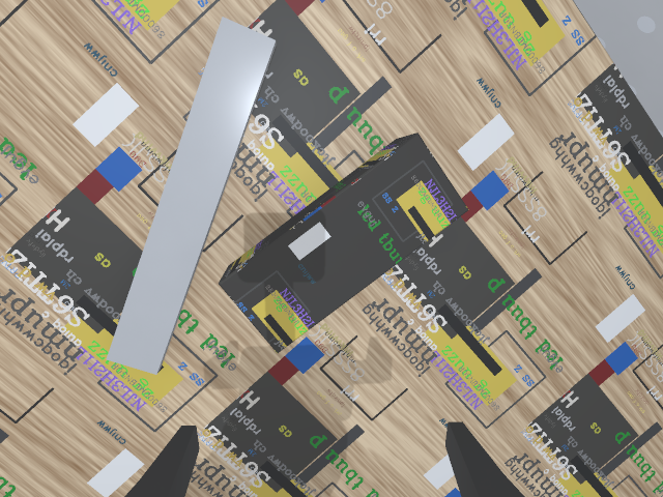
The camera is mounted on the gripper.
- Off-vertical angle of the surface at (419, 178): 90 degrees
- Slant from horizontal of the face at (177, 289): 0 degrees
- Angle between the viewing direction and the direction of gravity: 12 degrees
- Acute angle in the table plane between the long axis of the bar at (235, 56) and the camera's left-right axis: 68 degrees
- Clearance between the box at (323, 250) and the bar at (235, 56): 1.9 centimeters
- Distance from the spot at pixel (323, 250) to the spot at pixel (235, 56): 12.8 centimeters
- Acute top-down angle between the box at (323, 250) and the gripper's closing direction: 36 degrees
